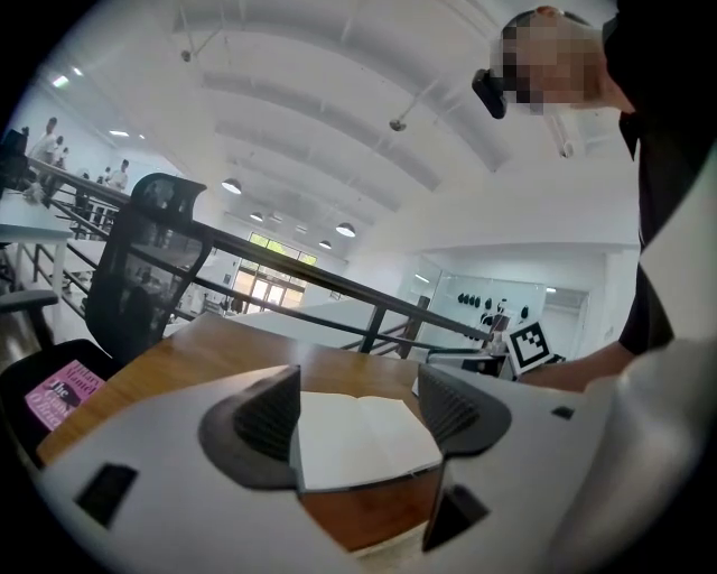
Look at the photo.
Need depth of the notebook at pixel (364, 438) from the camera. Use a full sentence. The notebook at pixel (364, 438) is at a depth of 24.9 cm.
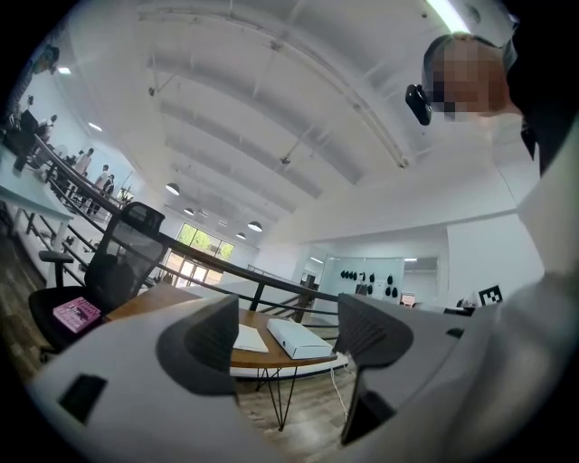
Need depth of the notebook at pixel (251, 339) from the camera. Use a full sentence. The notebook at pixel (251, 339) is at a depth of 52.4 cm.
